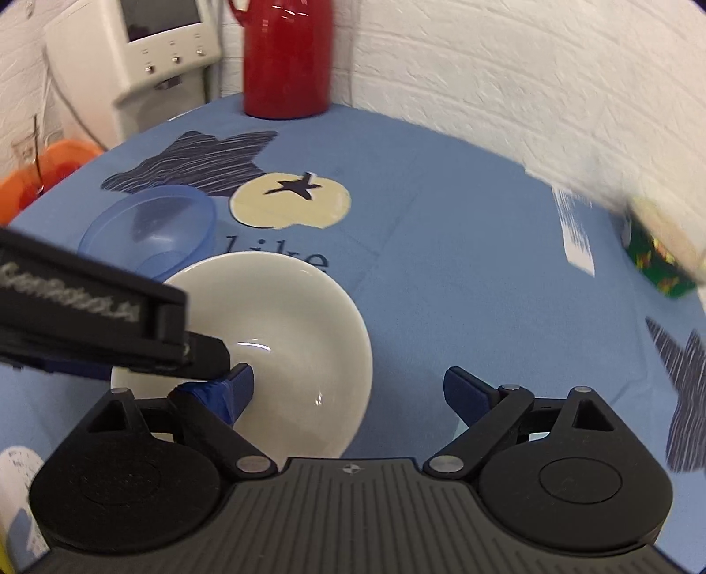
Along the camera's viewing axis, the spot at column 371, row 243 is 26 centimetres out.
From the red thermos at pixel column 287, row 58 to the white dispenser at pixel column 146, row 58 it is 25 centimetres.
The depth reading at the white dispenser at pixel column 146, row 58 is 36 centimetres.
